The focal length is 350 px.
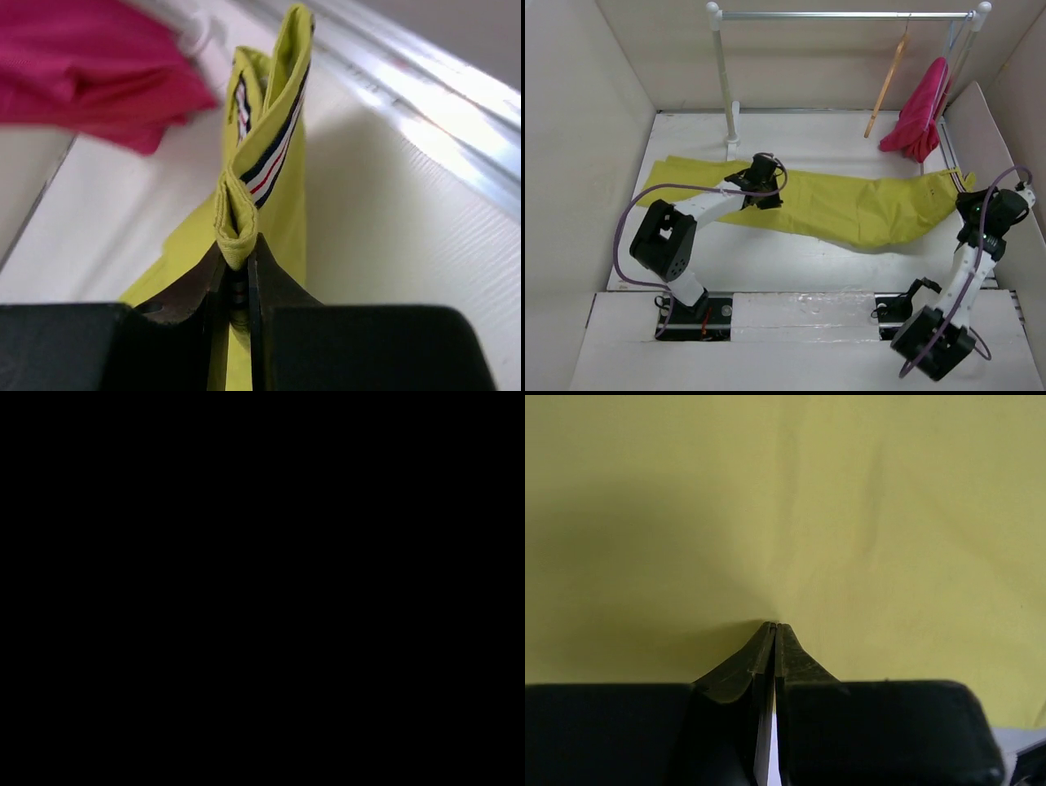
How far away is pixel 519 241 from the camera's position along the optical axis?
0.239 m

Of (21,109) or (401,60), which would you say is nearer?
(21,109)

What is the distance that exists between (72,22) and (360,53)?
0.251 meters

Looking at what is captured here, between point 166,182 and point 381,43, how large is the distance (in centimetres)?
29.3

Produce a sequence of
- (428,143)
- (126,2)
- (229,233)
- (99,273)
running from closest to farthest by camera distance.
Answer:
(229,233), (428,143), (126,2), (99,273)

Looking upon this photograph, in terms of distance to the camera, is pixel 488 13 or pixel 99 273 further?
pixel 99 273

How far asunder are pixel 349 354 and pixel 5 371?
0.098ft

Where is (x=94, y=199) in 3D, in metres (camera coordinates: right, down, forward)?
(-0.260, 0.007, 0.539)

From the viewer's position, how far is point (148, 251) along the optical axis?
451 millimetres

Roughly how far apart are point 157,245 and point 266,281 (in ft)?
1.246

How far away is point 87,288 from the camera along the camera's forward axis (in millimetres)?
521

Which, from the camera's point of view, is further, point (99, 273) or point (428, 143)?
point (99, 273)

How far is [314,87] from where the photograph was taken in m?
0.344

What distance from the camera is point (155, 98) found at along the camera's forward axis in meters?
0.325

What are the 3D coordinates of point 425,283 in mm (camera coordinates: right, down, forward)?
(127, 68, 268)

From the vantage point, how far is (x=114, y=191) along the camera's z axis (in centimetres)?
51.0

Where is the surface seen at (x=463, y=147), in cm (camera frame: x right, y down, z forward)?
(15.6, -3.7, 26.9)

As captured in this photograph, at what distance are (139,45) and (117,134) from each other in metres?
0.121

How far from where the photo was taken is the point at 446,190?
0.268 meters

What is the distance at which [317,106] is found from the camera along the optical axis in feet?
1.114

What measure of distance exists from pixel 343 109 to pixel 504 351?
22.4cm

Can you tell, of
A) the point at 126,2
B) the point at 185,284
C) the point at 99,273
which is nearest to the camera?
the point at 185,284

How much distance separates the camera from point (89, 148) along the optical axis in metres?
0.567
